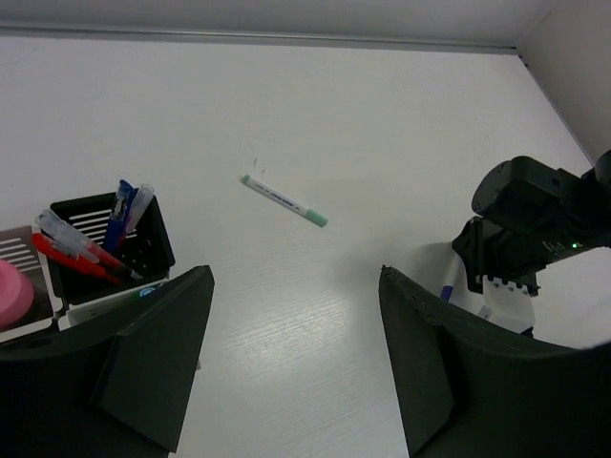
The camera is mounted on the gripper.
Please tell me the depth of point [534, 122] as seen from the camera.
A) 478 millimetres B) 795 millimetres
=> B
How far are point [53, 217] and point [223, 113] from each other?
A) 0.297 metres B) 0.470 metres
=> A
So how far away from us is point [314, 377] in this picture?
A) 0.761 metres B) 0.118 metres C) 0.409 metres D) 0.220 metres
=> C
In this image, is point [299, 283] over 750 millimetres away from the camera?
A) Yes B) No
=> B
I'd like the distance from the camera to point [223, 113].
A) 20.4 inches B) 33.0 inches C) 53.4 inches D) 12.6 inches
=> A
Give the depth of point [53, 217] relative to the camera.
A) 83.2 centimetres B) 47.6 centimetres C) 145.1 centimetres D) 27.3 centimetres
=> D
